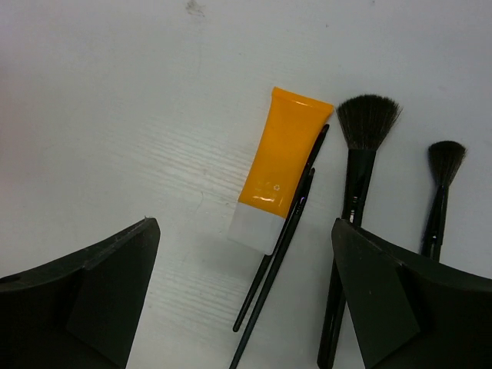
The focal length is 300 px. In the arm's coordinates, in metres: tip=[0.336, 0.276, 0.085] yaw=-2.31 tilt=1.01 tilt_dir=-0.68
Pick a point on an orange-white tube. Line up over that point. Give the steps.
Orange-white tube: at (277, 173)
Where the gripper would land: (252, 226)
Error right in the picture ≈ 0.019 m
Error up in the picture ≈ 0.036 m
Picture right, in the arm's axes = (cos(yaw), sin(yaw)) = (cos(-2.31), sin(-2.31)) = (-0.674, -0.739)
Picture up, in the arm's axes = (-sin(yaw), cos(yaw)) = (0.739, -0.674)
Move = error right · picture right + error up · picture up = 0.019 · (-0.674, -0.739) + 0.036 · (0.739, -0.674) = (0.014, -0.038) m
Target = tip + move = (0.336, 0.276) + (0.014, -0.038) = (0.350, 0.238) m
Distance to move = √(0.014² + (-0.038)²) = 0.040 m
Already lined up (within 0.02 m)? 0.040 ≥ 0.02, so no
